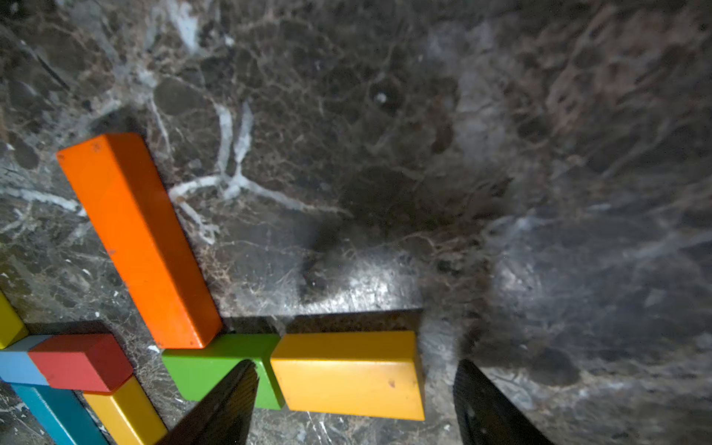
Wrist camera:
Would you say the green block at (201,366) is left or right of the gripper?
Answer:
left
Estimate the straight-line distance from the gripper tips to the amber block at (347,373). I need it in cm.
Answer:
0.3
What's the forward offset of the green block at (201,366) from the fingertips along the tool axis? I need it in cm.
Answer:
1.5
